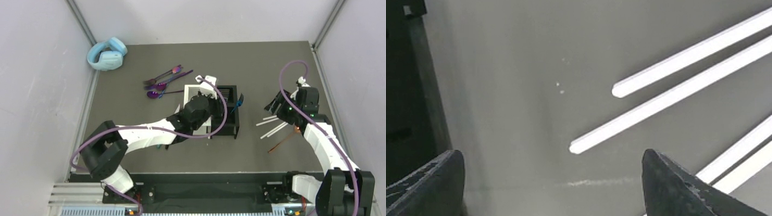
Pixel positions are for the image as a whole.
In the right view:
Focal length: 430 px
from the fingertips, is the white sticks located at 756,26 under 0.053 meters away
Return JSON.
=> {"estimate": false}
